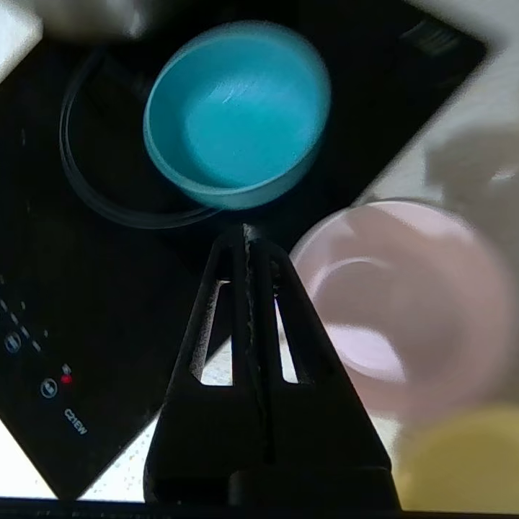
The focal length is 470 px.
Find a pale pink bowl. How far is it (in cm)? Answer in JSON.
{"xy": [405, 278], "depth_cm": 29.4}
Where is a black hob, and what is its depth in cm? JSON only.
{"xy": [50, 280], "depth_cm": 35.7}
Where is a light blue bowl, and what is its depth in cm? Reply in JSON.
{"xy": [238, 101], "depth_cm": 32.6}
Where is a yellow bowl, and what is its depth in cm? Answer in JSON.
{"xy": [504, 460], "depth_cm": 25.8}
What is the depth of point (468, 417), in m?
0.250
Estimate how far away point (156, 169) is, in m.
0.355
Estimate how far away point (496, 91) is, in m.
0.308
